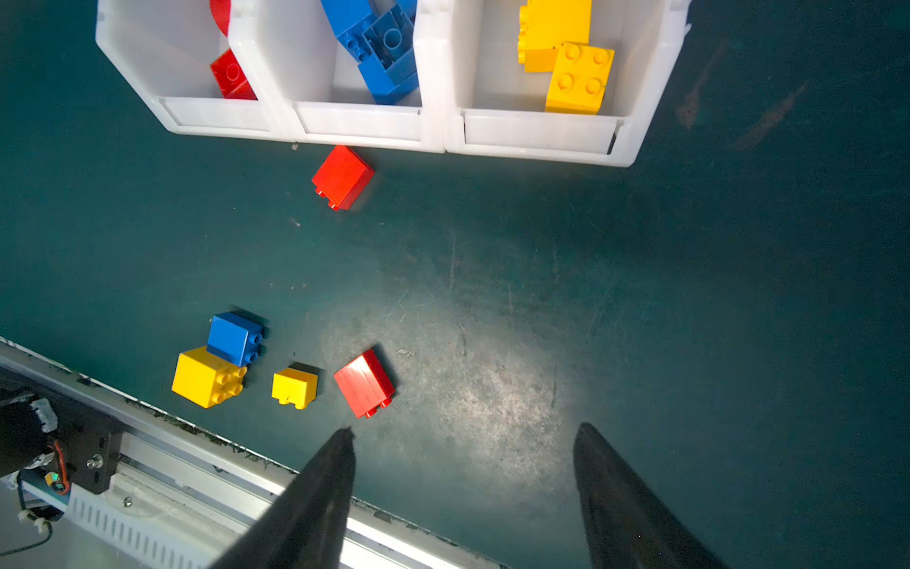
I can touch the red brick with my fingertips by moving 86 mm to the left, 34 mm up and 192 mm forward.
